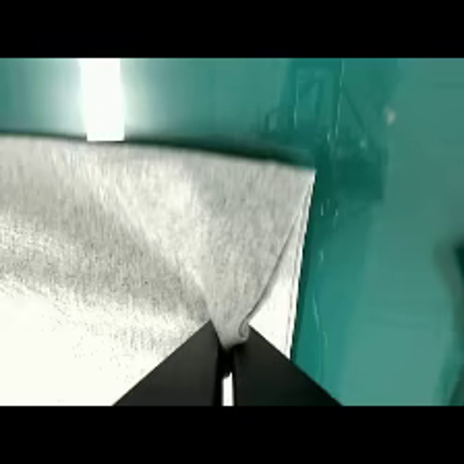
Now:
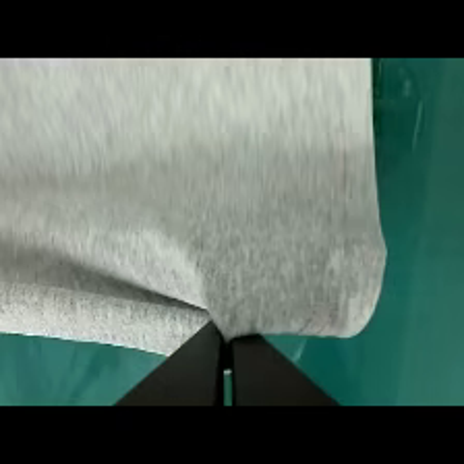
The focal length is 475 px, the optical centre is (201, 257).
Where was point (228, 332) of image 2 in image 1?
on the gripper
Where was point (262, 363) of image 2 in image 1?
on the gripper
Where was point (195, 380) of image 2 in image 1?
on the gripper
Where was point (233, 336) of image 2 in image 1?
on the gripper
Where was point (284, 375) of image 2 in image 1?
on the gripper
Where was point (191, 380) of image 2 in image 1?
on the gripper
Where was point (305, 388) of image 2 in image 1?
on the gripper
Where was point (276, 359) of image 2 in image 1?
on the gripper
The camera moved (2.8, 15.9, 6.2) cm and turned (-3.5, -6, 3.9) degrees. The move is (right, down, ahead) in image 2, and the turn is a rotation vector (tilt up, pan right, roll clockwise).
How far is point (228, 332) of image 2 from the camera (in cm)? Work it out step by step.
Same point in image 1: it moves with the camera, so can't triangulate
Depth by eye: about 15.0 cm
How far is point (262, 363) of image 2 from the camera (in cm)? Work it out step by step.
Same point in image 1: it moves with the camera, so can't triangulate
Depth by eye: about 12.5 cm
